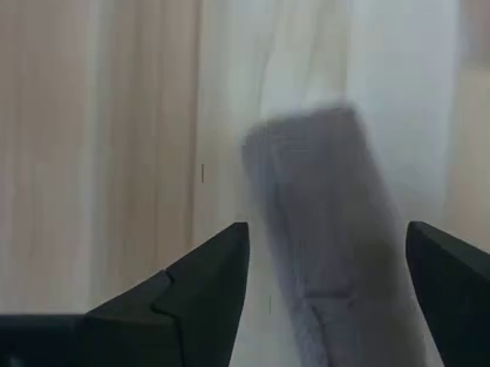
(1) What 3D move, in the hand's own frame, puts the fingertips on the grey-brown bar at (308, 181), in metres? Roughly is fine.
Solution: 0.00m to the left, 0.01m up and 0.03m forward in the gripper frame.
